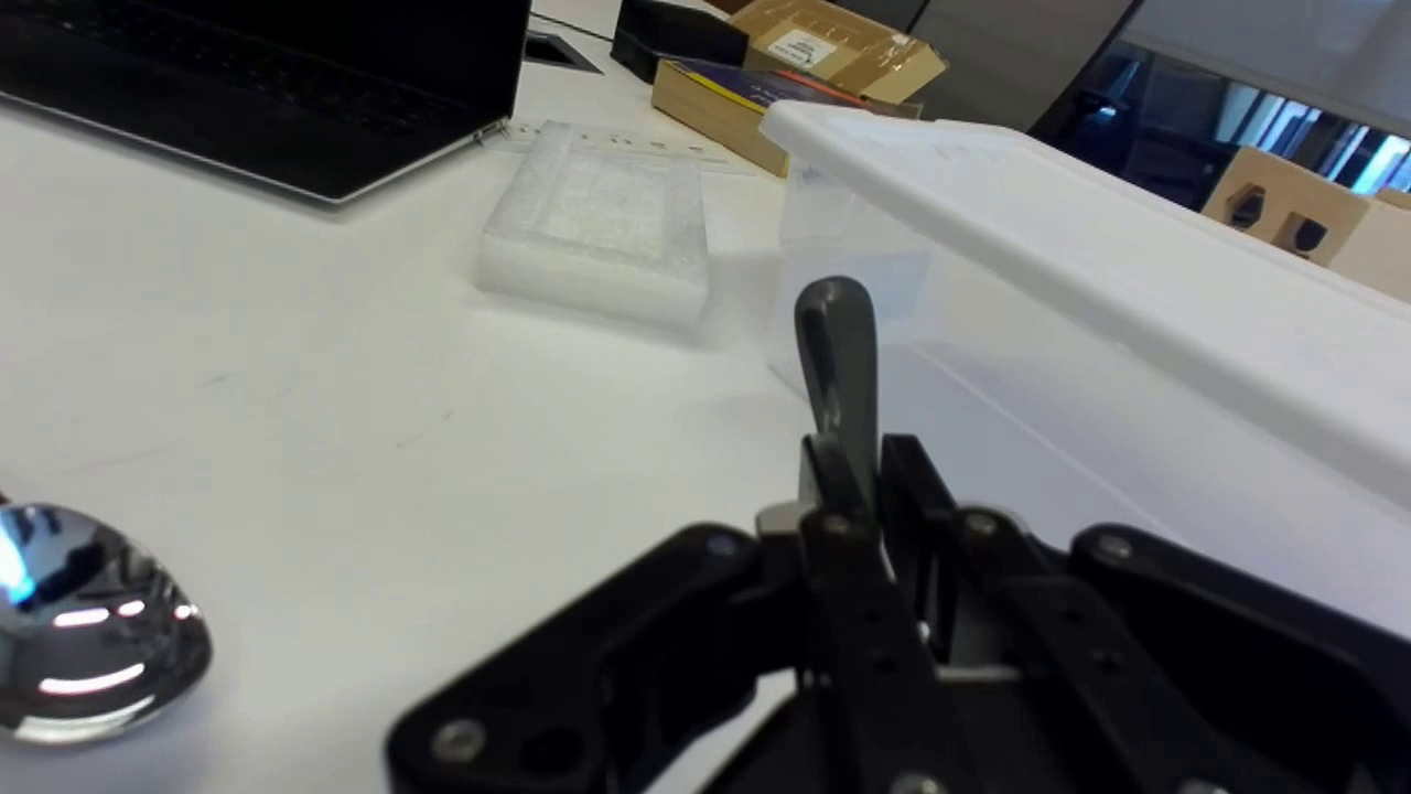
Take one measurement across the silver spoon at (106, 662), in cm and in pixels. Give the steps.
Physical span ≈ 4.8 cm
Opposite edges: (106, 525), (106, 737)
Span in the image = 737 − 525 = 212 px
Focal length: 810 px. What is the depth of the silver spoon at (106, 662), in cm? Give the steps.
Distance from the camera = focal length × physical span / span in the image = 810 × 4.8 / 212 = 18.3 cm
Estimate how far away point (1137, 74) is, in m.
3.439
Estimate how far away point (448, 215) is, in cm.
46.6
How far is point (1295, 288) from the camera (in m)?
0.346
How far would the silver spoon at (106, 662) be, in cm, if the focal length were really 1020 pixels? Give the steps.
Distance from the camera = focal length × physical span / span in the image = 1020 × 4.8 / 212 = 23.1 cm
